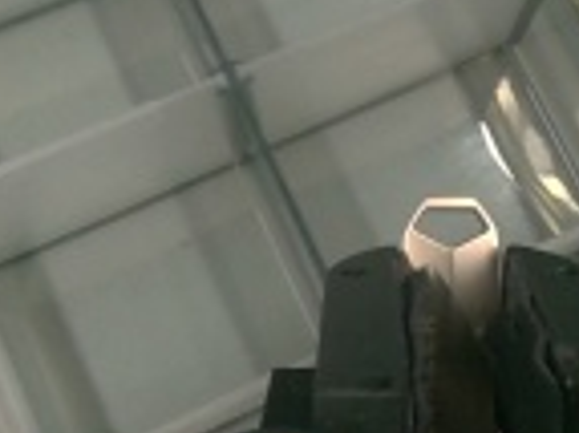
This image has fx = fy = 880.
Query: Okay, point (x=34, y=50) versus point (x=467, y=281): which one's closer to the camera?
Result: point (x=467, y=281)
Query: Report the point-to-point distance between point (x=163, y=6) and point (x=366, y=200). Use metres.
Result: 0.061 meters
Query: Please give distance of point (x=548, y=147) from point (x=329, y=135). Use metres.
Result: 0.047 meters
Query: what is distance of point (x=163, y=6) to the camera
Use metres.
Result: 0.196 meters
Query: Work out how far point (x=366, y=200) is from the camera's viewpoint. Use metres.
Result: 0.184 meters
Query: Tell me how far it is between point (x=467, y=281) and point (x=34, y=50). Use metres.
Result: 0.132 meters
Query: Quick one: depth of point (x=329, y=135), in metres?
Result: 0.188 meters
